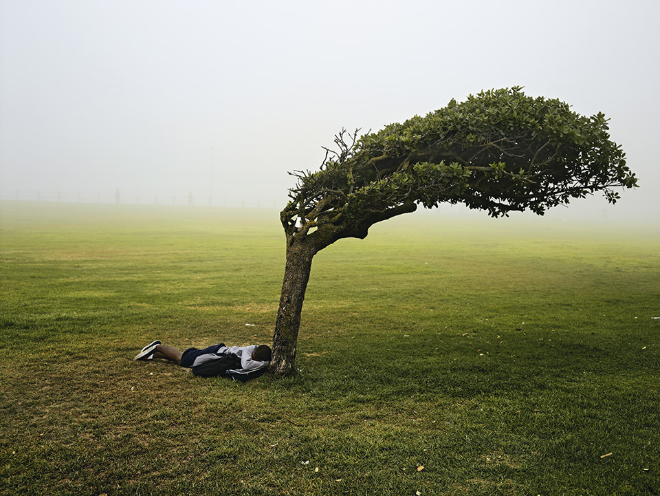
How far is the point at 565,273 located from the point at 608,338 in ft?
40.9

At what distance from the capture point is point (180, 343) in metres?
9.98

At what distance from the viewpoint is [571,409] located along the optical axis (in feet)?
22.2

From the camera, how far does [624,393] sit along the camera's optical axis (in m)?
7.35

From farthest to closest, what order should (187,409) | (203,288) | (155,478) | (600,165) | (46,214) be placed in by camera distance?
1. (46,214)
2. (203,288)
3. (600,165)
4. (187,409)
5. (155,478)

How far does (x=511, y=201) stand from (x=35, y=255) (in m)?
23.0

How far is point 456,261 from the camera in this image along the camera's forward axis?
86.7 ft

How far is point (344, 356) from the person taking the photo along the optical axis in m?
9.32

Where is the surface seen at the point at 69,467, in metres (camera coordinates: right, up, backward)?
(-2.83, -2.38, -5.20)

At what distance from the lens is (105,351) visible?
30.2 feet

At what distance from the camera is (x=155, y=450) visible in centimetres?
558

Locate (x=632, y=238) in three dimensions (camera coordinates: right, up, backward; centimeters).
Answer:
(3510, 112, -5572)

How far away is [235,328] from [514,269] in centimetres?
1652

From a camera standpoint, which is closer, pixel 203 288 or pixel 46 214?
pixel 203 288

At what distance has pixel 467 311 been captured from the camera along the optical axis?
13617 mm

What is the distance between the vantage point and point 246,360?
8.03m

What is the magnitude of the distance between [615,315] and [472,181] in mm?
7252

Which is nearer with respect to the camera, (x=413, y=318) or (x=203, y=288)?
(x=413, y=318)

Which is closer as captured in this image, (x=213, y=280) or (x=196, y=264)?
(x=213, y=280)

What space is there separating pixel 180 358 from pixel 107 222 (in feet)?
180

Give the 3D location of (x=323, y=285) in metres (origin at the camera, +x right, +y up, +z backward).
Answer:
(-0.25, -1.40, -18.11)

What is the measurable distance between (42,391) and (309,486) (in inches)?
186

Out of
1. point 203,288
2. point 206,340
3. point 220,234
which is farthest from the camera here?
point 220,234
